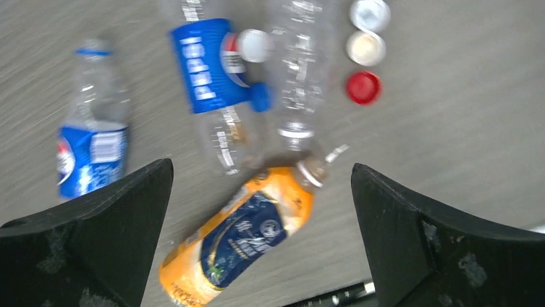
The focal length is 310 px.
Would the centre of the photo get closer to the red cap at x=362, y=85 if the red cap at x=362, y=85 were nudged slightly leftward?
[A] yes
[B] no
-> A
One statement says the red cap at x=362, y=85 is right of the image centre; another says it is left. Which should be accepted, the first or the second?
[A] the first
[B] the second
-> A
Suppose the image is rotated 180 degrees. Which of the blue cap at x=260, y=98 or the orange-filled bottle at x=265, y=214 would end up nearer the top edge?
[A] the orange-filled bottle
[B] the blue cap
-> A
